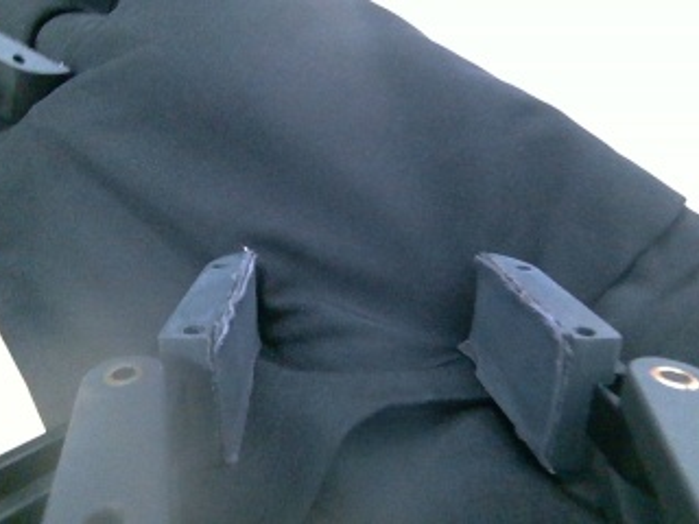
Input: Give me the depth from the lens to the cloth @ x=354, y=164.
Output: 11.8 cm
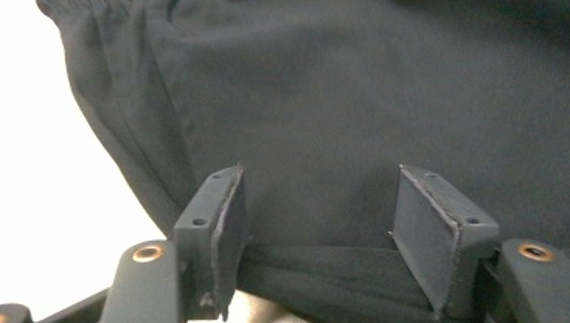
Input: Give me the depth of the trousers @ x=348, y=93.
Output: 13.1 cm
